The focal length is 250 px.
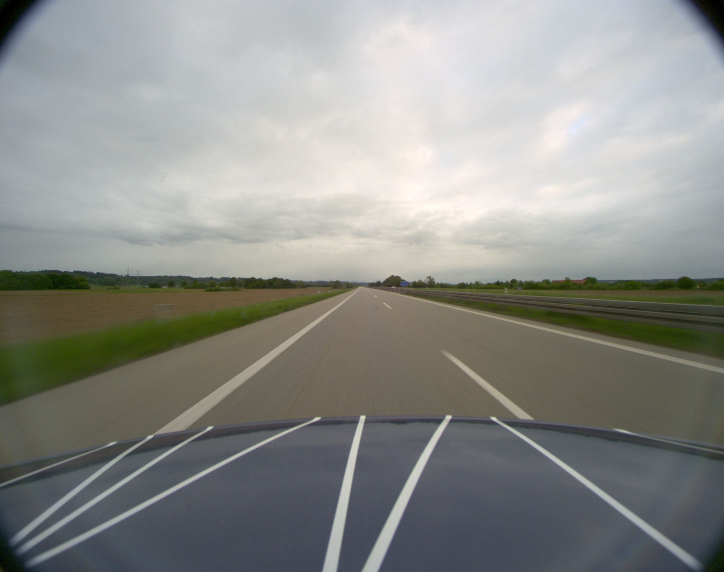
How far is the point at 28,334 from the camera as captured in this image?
15.8 metres

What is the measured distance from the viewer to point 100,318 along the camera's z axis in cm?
2350

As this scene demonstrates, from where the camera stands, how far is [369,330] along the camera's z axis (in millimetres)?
9443

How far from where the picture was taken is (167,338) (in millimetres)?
7406

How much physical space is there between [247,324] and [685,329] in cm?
1375

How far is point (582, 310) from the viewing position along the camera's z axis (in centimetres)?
956

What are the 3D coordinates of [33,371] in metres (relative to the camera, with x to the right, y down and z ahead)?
(-6.05, 1.52, 4.66)

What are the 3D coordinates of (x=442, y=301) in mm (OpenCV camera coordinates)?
(6977, 1102, 22307)

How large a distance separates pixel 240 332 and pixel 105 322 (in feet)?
64.6

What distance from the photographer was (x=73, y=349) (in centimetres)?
595

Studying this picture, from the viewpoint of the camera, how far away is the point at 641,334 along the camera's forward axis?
22.3 feet

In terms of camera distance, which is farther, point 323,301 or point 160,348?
point 323,301

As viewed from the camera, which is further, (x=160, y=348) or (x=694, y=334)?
(x=160, y=348)

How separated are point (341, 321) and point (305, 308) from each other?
9246mm

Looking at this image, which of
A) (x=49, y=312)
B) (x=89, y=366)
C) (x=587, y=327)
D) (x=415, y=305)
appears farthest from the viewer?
(x=49, y=312)

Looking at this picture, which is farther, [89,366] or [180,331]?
[180,331]

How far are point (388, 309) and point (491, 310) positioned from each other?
6.23 metres

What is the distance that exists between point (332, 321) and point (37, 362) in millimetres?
8673

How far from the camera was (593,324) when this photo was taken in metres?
8.30

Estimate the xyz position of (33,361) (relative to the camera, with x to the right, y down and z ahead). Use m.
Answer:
(-6.14, 1.36, 4.73)

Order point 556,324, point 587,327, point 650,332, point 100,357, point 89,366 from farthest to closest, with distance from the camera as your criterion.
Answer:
point 556,324 > point 587,327 > point 650,332 > point 100,357 > point 89,366

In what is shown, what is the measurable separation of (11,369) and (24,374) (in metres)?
0.40

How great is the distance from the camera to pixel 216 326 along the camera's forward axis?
31.6 ft
